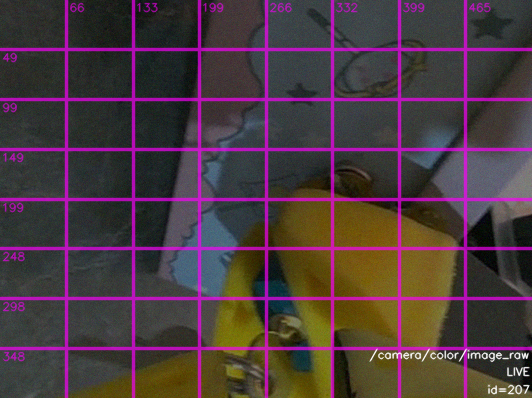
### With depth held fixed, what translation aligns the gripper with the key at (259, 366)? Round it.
That's 0 centimeters to the left and 2 centimeters down.

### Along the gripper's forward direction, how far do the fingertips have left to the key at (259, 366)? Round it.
2 centimeters along the approach axis.

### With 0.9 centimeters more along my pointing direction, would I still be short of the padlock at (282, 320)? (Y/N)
Y

